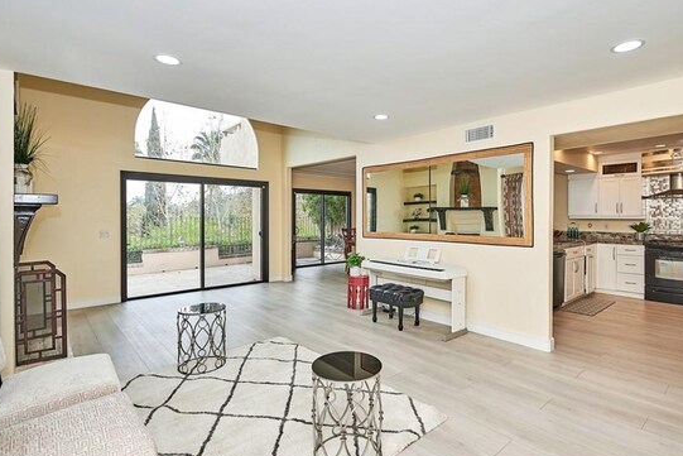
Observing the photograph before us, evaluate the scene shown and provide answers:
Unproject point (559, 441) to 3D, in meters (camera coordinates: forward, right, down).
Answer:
(2.16, 1.36, 1.33)

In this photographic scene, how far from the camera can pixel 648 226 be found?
19.2 ft

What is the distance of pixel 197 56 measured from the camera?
2532 millimetres

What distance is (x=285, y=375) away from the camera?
3.17 meters

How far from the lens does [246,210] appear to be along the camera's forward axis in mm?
7370

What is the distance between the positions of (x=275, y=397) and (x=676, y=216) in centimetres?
694

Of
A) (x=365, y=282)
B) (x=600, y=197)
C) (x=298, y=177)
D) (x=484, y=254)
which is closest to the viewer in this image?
(x=484, y=254)

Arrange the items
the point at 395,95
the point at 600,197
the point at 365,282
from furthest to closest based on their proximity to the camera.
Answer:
1. the point at 600,197
2. the point at 365,282
3. the point at 395,95

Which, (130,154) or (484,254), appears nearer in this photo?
(484,254)

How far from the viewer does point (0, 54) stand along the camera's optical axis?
8.61 ft

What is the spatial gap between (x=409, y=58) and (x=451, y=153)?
2250mm

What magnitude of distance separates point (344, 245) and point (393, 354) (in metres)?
6.64

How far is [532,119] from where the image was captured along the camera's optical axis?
367cm

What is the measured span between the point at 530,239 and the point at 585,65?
1832 mm

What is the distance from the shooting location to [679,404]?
2507 mm

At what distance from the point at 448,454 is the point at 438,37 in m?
2.54

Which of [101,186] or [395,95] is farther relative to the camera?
[101,186]

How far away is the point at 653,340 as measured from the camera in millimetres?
3795

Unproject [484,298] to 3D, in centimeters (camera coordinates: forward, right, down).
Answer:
(418, 172, 85)

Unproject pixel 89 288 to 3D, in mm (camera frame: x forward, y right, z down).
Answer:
(5622, -3765, 901)

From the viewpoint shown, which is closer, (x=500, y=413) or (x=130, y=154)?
(x=500, y=413)

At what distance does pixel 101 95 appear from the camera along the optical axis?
5598mm

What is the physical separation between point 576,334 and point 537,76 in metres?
3.09
